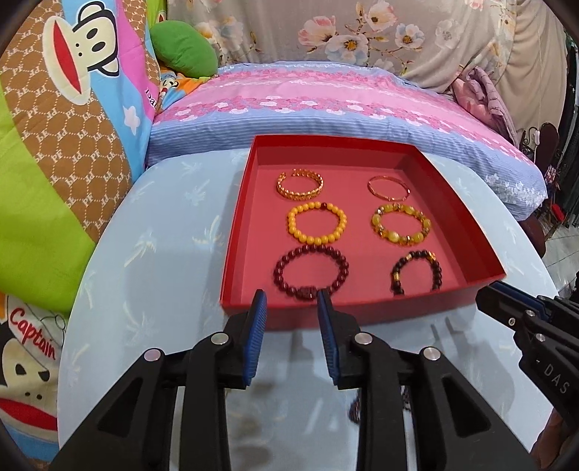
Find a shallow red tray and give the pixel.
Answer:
(239,232)

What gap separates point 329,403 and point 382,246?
0.16 meters

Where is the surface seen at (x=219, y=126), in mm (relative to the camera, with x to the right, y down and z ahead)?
(-130, -202, 377)

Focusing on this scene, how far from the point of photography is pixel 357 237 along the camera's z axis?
0.23 meters

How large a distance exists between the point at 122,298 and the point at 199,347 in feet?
0.56

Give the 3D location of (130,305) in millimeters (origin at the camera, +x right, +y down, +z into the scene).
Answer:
(-150, 66, 171)

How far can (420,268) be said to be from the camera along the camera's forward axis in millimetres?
202

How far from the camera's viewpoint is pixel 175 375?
0.205 ft

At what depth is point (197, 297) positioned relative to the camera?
0.18 metres

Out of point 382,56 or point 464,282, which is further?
point 382,56

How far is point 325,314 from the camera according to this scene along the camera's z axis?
9.6 cm

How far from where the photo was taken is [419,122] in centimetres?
43.3

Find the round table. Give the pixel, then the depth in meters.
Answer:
(150, 254), 0.212 meters

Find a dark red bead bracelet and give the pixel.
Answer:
[310, 272]

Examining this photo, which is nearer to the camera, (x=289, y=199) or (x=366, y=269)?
(x=366, y=269)

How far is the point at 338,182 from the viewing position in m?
0.29

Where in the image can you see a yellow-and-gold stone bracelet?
[401,225]

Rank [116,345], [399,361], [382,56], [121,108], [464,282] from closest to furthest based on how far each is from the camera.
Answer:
1. [399,361]
2. [116,345]
3. [464,282]
4. [121,108]
5. [382,56]

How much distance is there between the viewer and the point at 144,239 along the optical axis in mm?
225

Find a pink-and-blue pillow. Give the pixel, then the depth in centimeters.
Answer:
[328, 102], 46.2 centimeters

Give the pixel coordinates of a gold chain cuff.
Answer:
[300,184]

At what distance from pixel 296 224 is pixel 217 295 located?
109 mm

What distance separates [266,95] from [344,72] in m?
0.57
